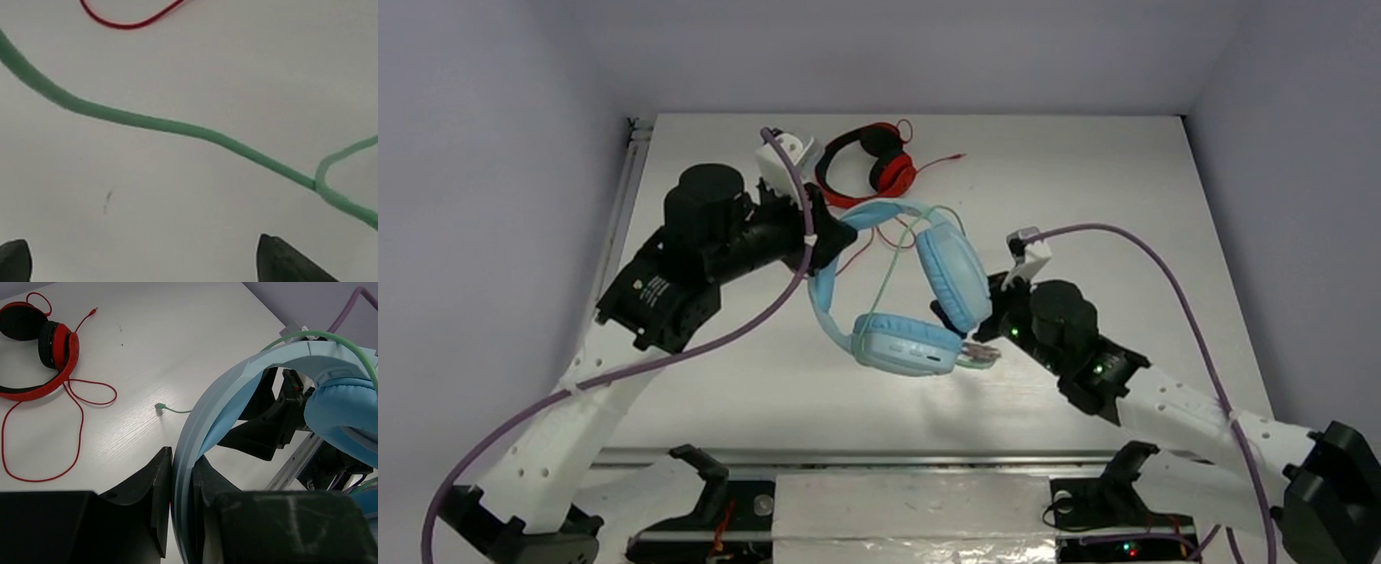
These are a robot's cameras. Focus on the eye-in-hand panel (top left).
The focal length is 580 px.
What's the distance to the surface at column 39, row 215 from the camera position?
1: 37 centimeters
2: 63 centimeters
1
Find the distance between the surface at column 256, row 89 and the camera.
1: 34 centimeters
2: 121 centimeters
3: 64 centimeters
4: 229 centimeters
1
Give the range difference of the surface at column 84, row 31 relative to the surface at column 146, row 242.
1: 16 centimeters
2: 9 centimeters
2
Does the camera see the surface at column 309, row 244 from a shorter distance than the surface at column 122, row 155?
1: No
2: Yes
2
